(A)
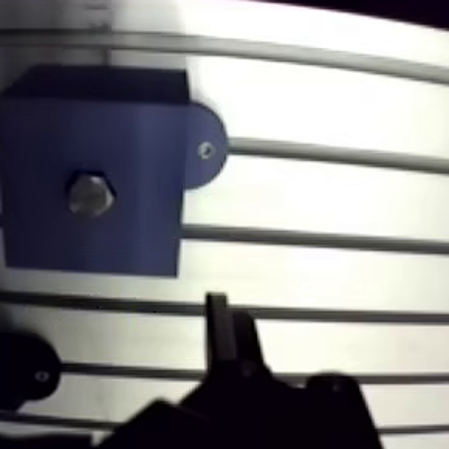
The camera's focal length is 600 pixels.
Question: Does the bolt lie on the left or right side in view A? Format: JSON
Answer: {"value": "left"}

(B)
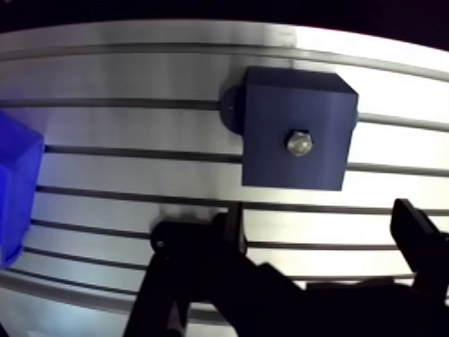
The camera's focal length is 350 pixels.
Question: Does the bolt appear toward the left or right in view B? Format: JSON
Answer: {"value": "right"}

